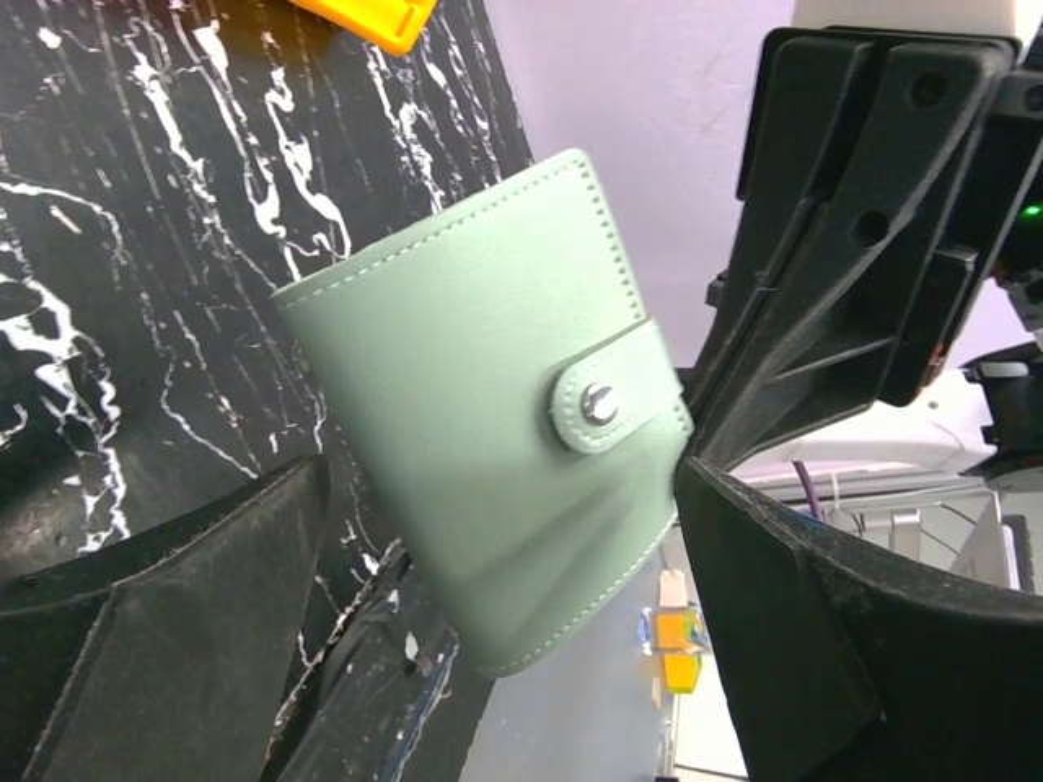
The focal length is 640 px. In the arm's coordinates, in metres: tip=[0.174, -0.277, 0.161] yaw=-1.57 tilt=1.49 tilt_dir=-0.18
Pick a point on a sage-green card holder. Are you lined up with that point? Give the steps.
Sage-green card holder: at (491, 362)
Going straight down, the gripper lands at: (501, 474)
Gap right in the image ≈ -0.025 m
Gap up in the image ≈ 0.014 m
Image right, in the arm's axes = (cos(yaw), sin(yaw)) = (cos(-1.57), sin(-1.57)) = (0.001, -1.000)
Image up, in the arm's axes = (-sin(yaw), cos(yaw)) = (1.000, 0.001)
Move = gap right × image right + gap up × image up = -0.025 × (0.001, -1.000) + 0.014 × (1.000, 0.001) = (0.014, 0.025) m
Goal = tip + move = (0.174, -0.277) + (0.014, 0.025) = (0.188, -0.252) m
Length of the move = √(0.014² + 0.025²) = 0.029 m
Lined up (within 0.02 m)? 0.029 ≥ 0.02, so no
